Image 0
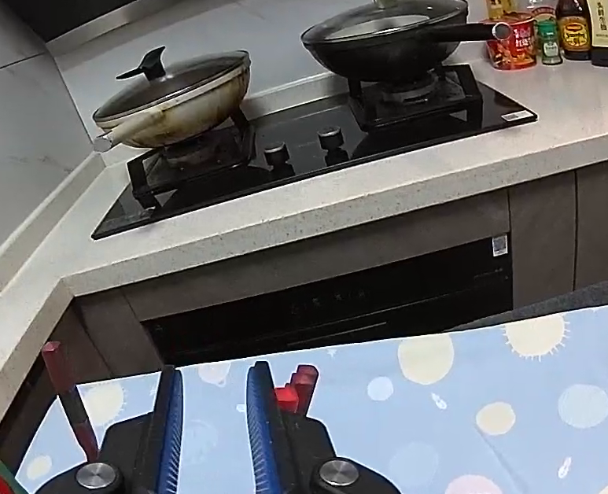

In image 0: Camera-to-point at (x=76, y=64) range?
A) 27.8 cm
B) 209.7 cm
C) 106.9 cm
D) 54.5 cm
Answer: C
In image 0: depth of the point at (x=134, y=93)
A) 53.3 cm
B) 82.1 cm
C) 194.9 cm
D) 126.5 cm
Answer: B
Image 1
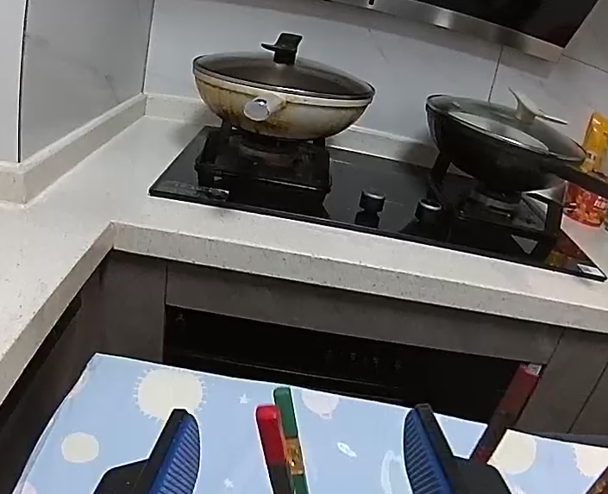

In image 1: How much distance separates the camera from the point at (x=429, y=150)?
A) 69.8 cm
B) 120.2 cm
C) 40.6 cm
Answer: B
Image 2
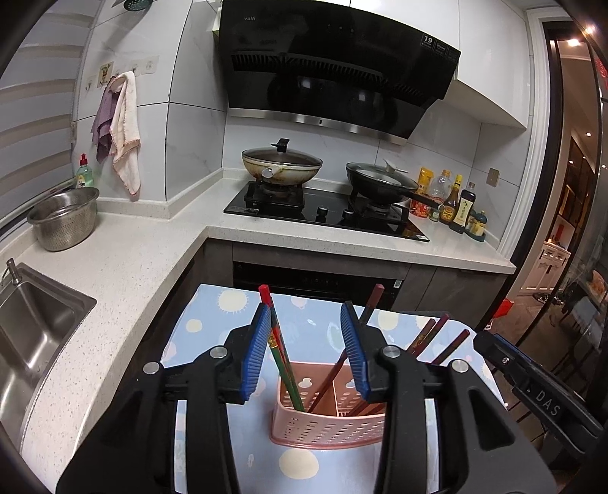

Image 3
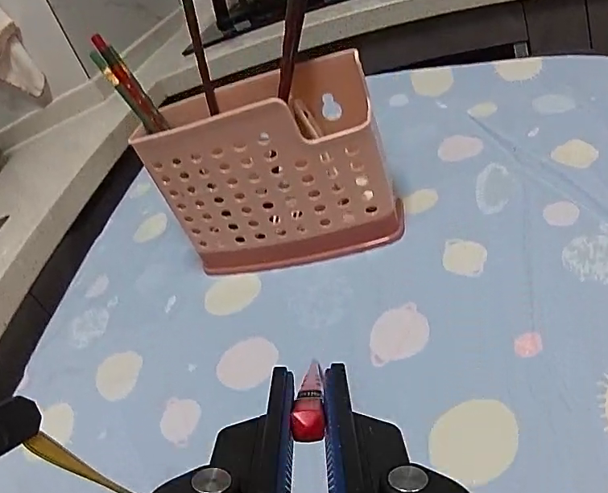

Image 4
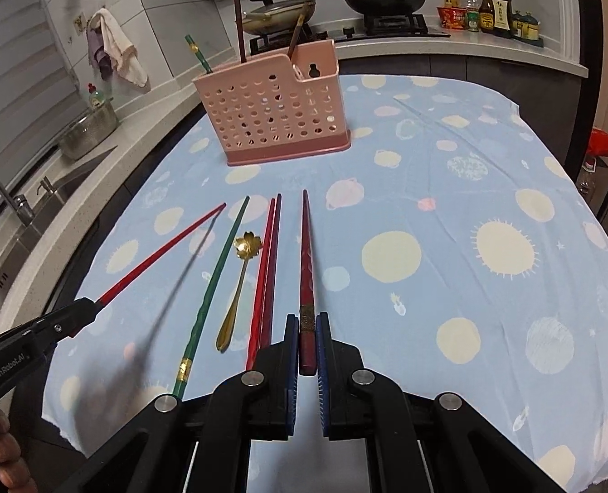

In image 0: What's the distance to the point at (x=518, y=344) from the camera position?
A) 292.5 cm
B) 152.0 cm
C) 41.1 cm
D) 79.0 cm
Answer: C
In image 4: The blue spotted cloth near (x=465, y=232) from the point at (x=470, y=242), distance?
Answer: 1.3 cm.
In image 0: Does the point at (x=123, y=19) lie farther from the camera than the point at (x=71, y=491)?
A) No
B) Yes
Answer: B
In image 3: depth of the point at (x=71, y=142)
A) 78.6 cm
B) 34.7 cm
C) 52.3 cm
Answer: A
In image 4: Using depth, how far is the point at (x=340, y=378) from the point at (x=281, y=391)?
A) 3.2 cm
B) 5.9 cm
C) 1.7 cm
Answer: C
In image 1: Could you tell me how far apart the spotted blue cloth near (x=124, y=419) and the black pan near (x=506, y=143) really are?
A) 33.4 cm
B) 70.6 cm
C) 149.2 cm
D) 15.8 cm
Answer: B
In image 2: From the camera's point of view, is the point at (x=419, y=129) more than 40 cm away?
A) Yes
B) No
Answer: A
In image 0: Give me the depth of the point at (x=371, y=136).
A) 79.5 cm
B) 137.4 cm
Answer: A
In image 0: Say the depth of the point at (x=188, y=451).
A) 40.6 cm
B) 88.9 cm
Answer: A
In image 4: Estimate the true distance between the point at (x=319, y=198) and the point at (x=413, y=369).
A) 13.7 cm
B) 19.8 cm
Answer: B
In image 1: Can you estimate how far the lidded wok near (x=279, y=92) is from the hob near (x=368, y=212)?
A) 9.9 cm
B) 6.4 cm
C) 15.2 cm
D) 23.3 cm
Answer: D
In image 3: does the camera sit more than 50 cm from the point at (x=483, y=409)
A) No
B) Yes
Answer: A
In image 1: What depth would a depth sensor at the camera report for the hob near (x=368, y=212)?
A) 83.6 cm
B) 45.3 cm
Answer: A
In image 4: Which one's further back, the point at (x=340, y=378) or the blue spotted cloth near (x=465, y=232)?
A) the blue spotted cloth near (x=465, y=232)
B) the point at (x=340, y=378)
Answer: A
